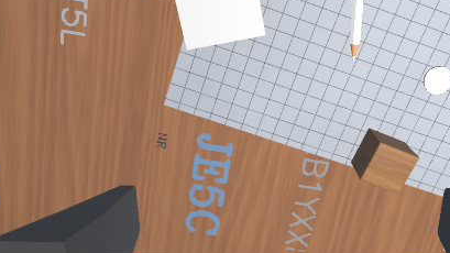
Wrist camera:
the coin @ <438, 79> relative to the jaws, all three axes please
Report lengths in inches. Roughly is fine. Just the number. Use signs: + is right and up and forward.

(5, 0, 7)

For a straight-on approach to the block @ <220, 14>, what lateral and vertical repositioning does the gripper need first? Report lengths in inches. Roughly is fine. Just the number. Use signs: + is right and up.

(-1, 2)

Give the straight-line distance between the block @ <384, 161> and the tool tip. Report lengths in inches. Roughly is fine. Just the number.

7

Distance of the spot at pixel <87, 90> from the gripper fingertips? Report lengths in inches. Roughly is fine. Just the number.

9

